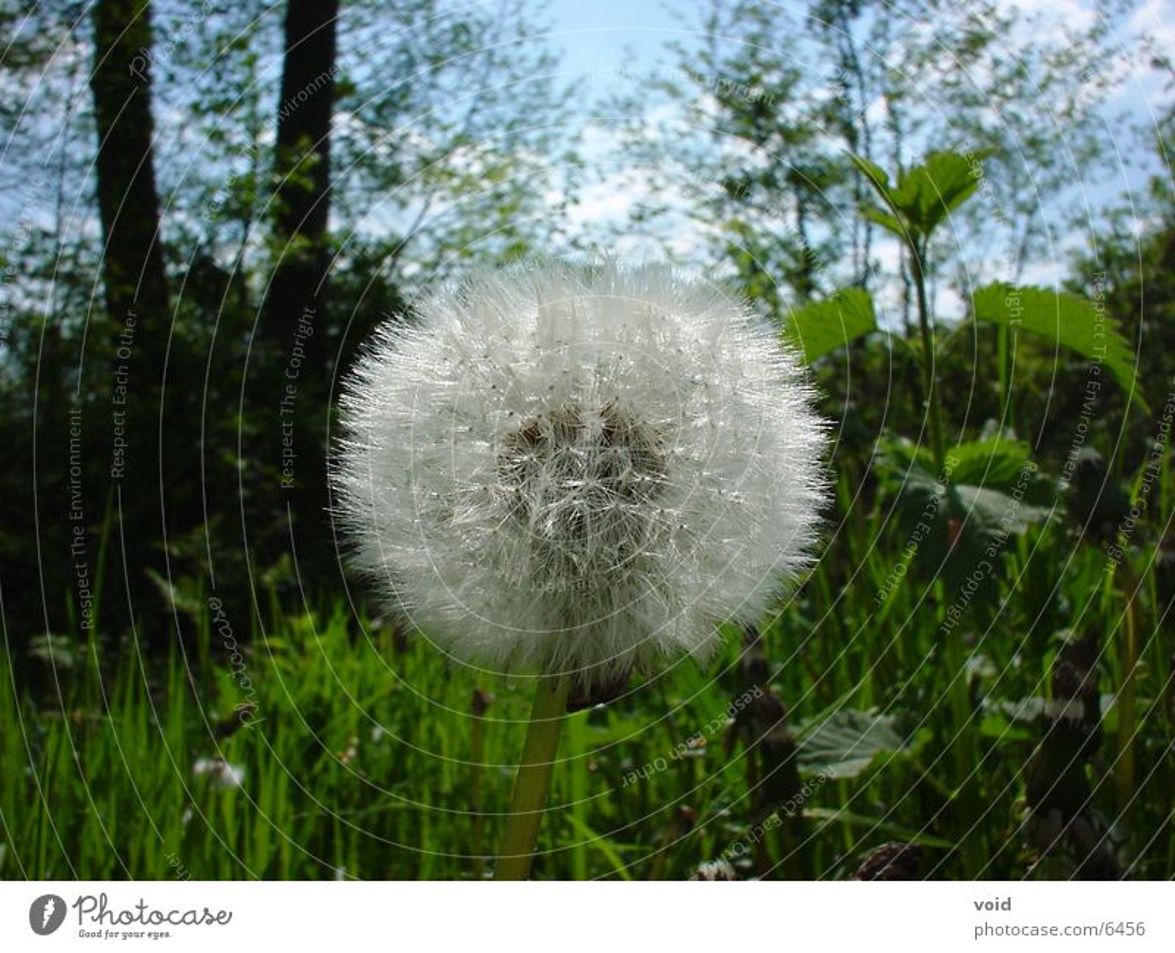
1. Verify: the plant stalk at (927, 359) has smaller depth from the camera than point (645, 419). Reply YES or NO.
NO.
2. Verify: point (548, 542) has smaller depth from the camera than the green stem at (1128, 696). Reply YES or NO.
YES.
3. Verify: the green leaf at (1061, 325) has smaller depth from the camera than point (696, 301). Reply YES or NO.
NO.
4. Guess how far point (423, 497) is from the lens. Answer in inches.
12.5 in.
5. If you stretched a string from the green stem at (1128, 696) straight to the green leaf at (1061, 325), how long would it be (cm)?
Somewhere around 9.3 cm.
